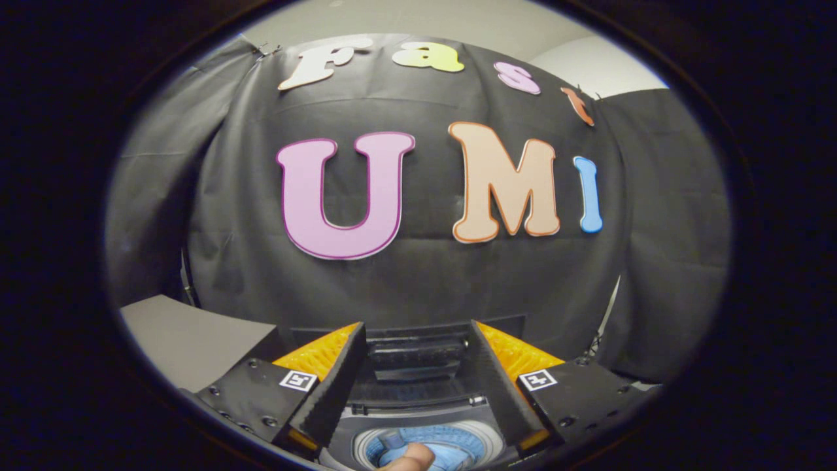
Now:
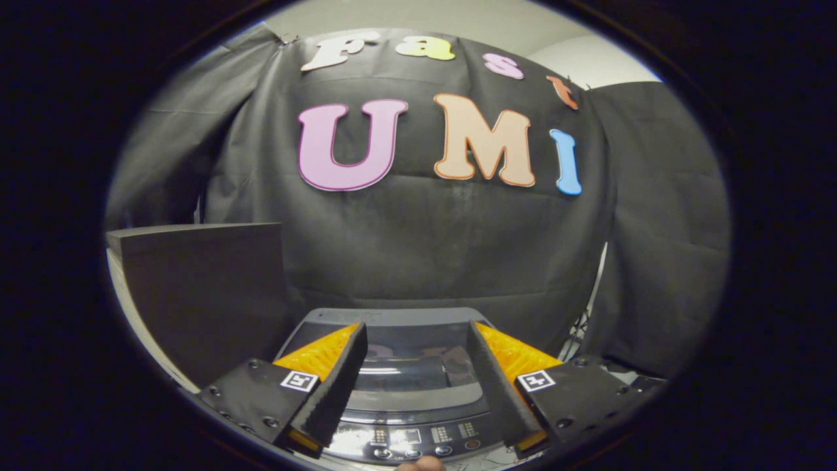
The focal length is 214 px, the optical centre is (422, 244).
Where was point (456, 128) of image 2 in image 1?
[477, 172]
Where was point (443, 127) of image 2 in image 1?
[461, 172]
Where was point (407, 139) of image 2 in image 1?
[415, 189]
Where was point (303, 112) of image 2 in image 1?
[282, 149]
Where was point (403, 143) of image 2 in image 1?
[411, 195]
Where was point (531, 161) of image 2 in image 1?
[557, 202]
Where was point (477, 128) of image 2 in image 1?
[501, 168]
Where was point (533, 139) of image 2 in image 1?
[557, 173]
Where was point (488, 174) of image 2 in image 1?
[513, 228]
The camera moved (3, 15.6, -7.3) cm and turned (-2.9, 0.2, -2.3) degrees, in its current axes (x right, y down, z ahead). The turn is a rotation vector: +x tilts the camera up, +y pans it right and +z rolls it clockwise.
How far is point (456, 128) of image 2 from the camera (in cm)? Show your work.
Same point in image 1: (477, 172)
Lens distortion: too large to triangulate
Depth ≈ 50.0 cm
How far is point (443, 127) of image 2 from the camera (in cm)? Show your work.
Same point in image 1: (461, 172)
Lens distortion: too large to triangulate
Depth ≈ 49.9 cm
